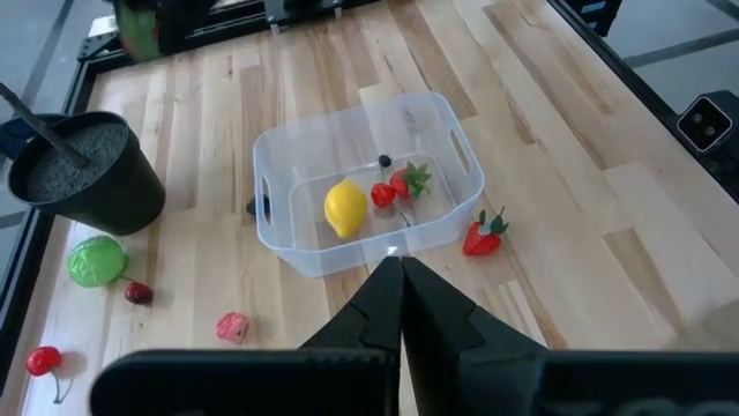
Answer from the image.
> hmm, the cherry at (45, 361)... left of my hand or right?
left
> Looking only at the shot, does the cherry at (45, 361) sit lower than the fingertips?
yes
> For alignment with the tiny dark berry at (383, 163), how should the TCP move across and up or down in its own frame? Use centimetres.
0.1 centimetres right / 3.6 centimetres down
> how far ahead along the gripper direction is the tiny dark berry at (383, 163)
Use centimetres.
roughly 31.1 centimetres
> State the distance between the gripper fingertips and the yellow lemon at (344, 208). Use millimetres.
roughly 252 millimetres
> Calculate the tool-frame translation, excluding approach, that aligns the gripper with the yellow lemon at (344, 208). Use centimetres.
3.8 centimetres left / 6.4 centimetres down
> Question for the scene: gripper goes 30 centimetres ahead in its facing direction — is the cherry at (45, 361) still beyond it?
no
